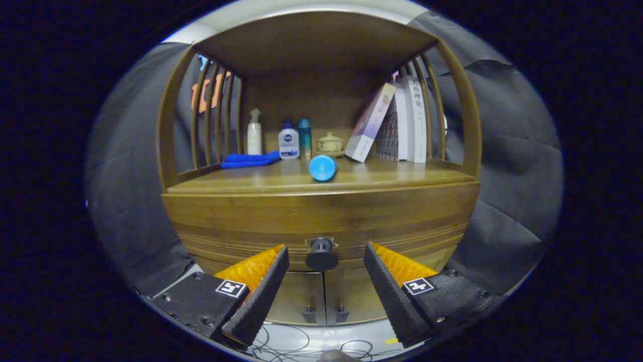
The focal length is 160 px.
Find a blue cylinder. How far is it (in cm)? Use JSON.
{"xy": [322, 167], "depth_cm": 18.9}
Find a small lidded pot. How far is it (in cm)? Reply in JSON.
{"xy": [330, 143], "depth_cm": 42.5}
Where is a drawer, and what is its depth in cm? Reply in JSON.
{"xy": [251, 236], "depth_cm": 18.7}
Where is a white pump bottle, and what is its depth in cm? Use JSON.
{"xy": [254, 133], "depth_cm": 43.5}
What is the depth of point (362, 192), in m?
0.18
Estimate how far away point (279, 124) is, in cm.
47.6
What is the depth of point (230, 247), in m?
0.19
